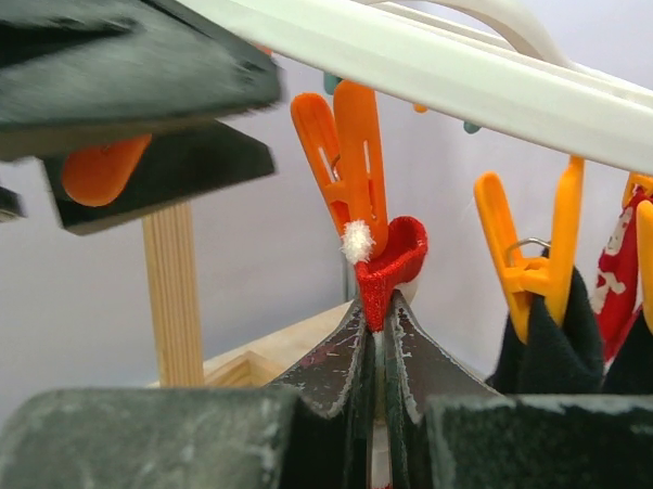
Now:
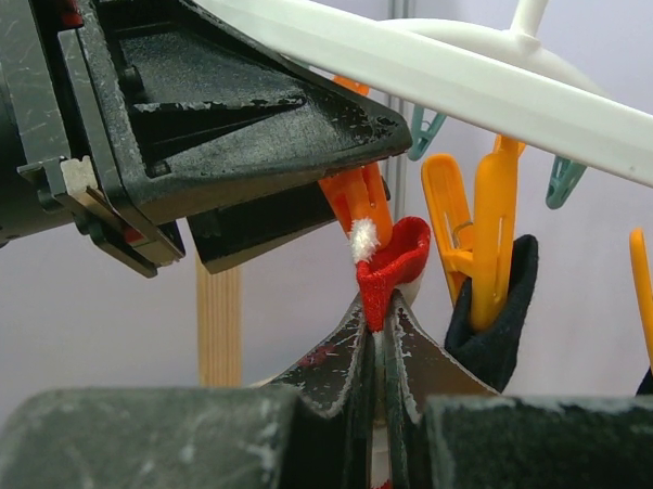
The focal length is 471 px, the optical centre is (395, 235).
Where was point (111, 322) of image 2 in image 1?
[58, 303]
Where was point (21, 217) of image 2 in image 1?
out of view
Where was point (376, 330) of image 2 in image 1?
on the gripper
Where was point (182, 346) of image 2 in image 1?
[139, 323]
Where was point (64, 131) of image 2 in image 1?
out of view
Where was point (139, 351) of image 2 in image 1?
[92, 331]
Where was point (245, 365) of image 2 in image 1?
[208, 339]
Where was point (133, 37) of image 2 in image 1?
out of view
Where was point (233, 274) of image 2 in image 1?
[185, 245]
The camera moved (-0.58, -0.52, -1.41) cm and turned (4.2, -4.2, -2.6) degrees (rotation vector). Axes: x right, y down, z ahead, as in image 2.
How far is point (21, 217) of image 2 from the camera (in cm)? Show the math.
In image 1: out of view, so can't triangulate
Depth by eye ≈ 14.0 cm
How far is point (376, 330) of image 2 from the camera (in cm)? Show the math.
In image 1: it moves with the camera, so can't triangulate
Depth by eye ≈ 11.1 cm
